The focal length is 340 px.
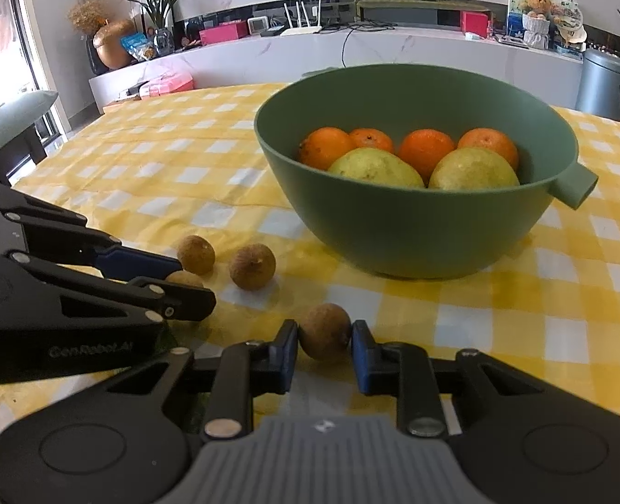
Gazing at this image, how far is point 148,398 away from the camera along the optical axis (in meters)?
0.063

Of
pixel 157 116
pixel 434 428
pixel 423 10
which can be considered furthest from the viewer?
pixel 423 10

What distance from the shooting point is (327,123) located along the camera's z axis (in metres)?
0.253

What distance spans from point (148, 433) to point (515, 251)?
218 millimetres

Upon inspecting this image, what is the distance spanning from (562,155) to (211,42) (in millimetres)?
2042

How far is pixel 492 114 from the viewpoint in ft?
0.739

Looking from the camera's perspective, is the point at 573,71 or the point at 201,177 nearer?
the point at 201,177

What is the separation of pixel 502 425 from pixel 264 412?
0.119 m

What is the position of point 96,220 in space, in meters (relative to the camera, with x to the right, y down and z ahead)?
(-0.201, -0.028, 0.280)

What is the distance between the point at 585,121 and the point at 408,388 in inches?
19.02

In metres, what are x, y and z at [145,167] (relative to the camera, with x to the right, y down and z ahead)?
(-0.183, -0.093, 0.345)

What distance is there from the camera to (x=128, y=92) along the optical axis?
181.1cm

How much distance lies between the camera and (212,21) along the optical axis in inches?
67.28

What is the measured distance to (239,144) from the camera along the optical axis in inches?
13.63

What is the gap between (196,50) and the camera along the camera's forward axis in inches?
63.21

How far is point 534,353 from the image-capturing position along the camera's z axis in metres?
0.144

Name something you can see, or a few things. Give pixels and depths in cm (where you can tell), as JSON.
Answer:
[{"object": "green bowl", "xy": [405, 231], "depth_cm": 14.1}, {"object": "white marble shelf", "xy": [377, 46], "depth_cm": 135.4}, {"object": "grey bin", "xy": [605, 83]}]

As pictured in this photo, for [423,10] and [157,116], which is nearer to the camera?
[157,116]
